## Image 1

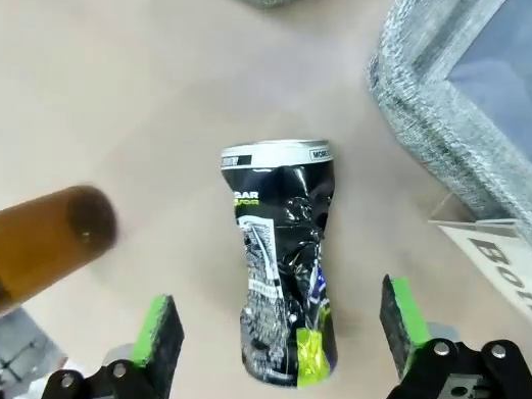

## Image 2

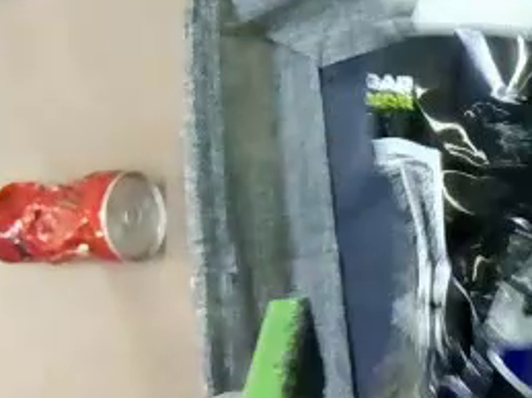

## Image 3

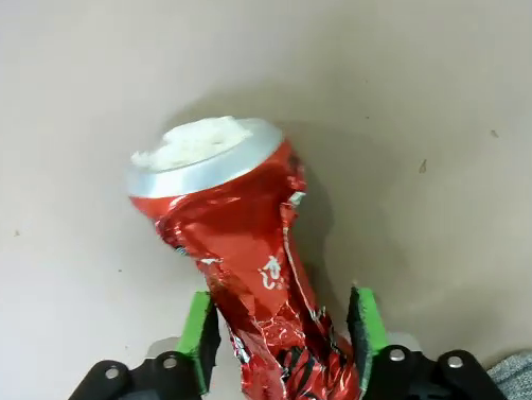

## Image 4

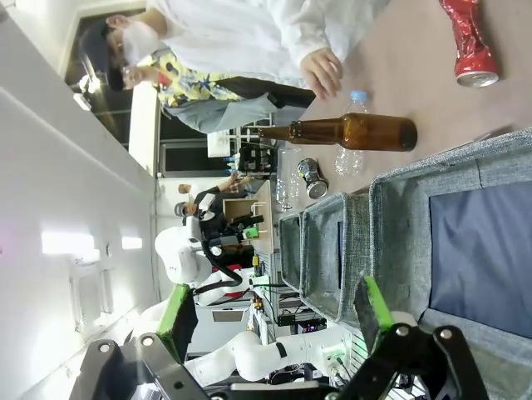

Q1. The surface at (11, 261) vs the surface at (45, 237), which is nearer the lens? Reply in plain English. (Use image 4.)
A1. I'd say the surface at (11, 261).

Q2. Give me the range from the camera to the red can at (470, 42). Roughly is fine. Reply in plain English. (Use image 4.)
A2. That's 9 inches.

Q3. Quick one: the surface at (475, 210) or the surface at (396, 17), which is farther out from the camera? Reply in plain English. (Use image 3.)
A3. That's the surface at (475, 210).

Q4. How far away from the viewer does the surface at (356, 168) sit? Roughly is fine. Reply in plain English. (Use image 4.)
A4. It's about 25 inches away.

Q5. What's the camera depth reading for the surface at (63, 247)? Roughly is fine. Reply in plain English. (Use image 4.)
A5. Approximately 88 inches.

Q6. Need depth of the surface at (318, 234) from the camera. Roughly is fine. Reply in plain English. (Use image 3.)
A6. It's about 6 inches away.

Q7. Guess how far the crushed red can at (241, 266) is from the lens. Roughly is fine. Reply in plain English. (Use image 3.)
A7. Roughly 5 inches.

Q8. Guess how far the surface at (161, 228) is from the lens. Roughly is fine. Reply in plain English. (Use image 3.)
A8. It's about 4 inches away.

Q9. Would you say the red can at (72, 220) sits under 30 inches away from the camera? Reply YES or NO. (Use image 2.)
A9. YES

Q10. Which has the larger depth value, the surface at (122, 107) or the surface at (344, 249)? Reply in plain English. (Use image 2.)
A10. The surface at (122, 107) is further.

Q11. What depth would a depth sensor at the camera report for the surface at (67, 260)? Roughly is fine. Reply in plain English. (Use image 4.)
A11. About 89 inches from the camera.

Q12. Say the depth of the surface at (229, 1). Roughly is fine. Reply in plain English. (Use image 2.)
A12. I'd say 14 inches.

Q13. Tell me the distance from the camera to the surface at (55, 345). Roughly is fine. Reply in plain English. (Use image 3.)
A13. About 8 inches.

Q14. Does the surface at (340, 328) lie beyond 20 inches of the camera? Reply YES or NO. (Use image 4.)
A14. YES

